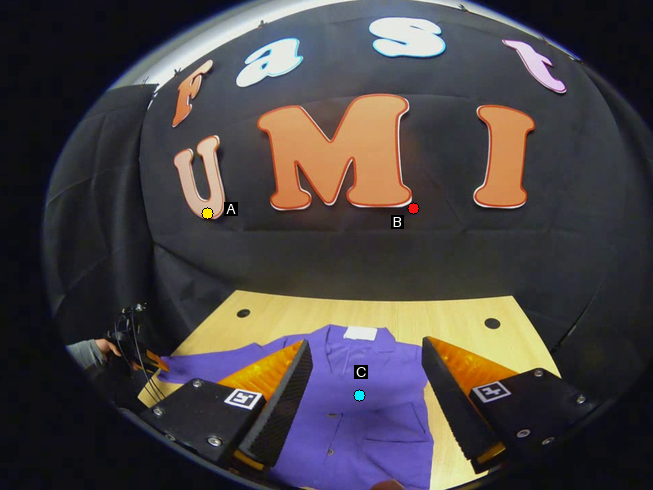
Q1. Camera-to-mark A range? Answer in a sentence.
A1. From the viewpoint of this photo, mark A is 630 mm away.

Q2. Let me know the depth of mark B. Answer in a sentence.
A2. Mark B is at a depth of 468 mm.

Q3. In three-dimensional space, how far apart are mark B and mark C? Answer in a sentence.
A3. The direct distance between mark B and mark C works out to 491 mm.

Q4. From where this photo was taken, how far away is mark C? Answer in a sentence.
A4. In this image, the depth of mark C is roughly 356 mm.

